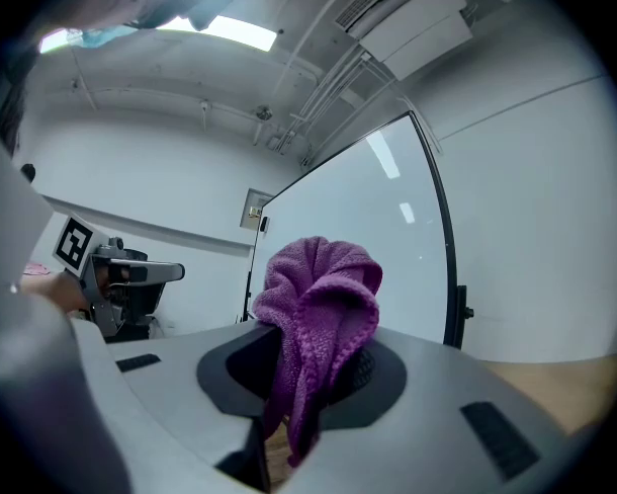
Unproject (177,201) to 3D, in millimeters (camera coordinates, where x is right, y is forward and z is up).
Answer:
(-1528, 1418, 517)

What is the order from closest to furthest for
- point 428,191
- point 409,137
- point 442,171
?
point 428,191
point 409,137
point 442,171

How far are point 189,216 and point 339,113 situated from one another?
2294 mm

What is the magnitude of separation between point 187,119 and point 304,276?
2.881 metres

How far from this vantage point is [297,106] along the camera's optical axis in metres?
1.609

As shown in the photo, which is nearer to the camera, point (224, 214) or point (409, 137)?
point (409, 137)

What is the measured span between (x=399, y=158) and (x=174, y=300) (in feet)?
7.377

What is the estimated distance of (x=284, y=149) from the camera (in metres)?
2.164

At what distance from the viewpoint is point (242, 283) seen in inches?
73.03

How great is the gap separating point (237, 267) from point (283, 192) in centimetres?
128.4

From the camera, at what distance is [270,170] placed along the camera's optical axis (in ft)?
6.974

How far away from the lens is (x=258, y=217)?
1967mm

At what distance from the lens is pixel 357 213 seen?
1.672 feet

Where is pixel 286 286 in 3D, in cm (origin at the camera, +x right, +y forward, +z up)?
(-1.3, 9.2, -2.5)

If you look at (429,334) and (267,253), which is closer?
(429,334)

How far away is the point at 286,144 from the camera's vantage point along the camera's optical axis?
2067 mm

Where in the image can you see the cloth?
(321, 301)

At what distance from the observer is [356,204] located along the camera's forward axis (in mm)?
520
